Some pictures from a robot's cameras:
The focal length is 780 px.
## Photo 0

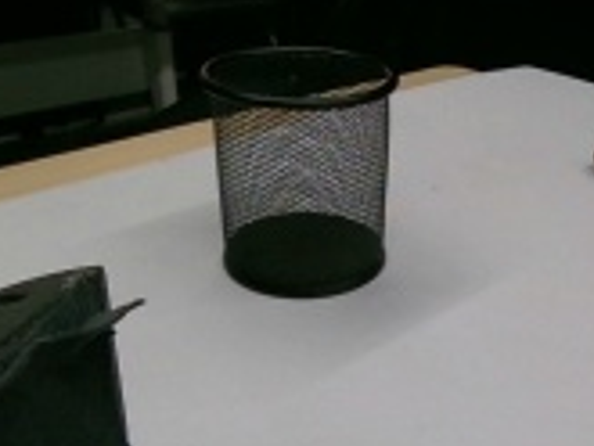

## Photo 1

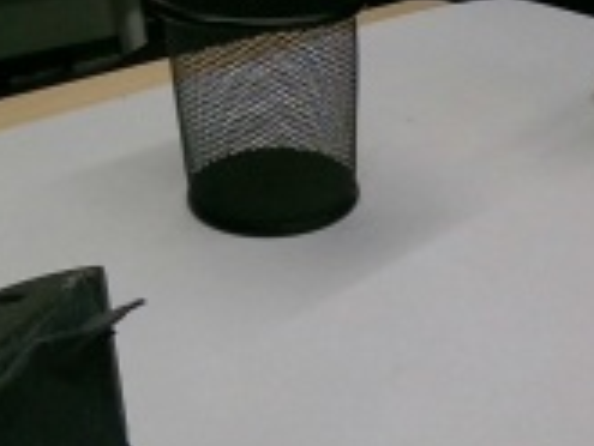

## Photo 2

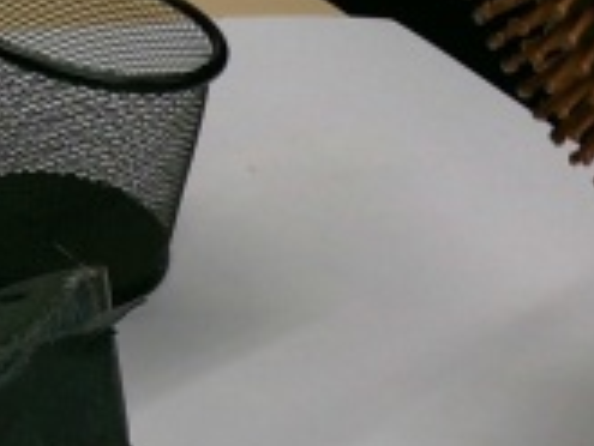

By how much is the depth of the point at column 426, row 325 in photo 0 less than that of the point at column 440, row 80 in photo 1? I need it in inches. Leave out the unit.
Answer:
7.2
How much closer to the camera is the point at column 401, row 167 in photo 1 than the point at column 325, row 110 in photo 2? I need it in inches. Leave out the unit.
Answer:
3.0
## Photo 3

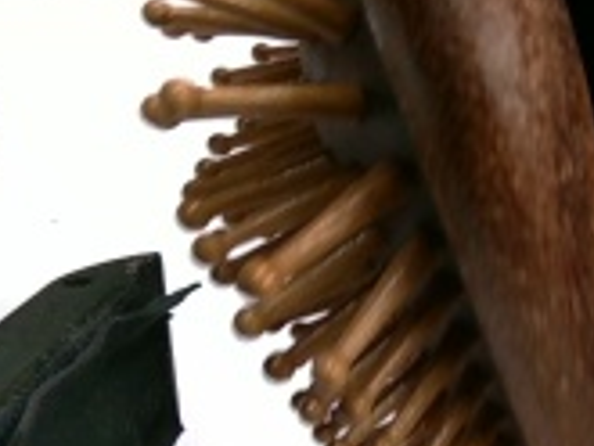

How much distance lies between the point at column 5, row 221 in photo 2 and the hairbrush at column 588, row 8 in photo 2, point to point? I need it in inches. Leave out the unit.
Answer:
7.9
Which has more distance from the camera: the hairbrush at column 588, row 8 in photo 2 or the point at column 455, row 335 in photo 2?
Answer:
point at column 455, row 335 in photo 2
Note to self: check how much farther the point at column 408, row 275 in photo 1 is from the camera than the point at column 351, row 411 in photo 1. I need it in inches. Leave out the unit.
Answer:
2.8
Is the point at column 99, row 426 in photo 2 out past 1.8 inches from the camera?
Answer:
yep
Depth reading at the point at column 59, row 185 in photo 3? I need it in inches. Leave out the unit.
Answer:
14.3
